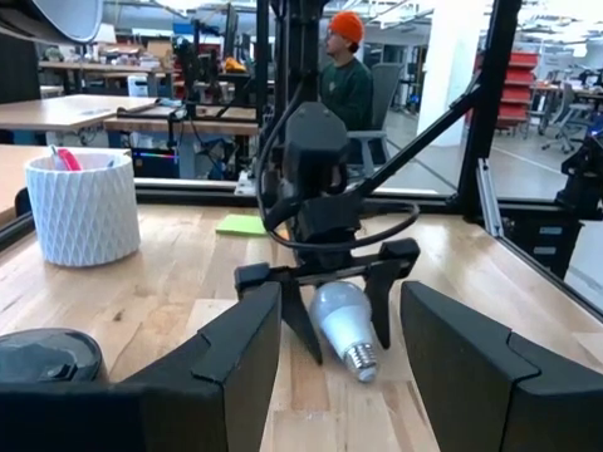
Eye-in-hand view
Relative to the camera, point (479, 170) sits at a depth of 75.0 cm.
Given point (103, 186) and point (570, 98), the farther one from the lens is point (570, 98).
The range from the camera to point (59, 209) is 47.5 cm.
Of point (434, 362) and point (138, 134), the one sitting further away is point (138, 134).
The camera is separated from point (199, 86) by 232.1 cm.
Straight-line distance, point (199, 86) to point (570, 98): 471.6 cm.
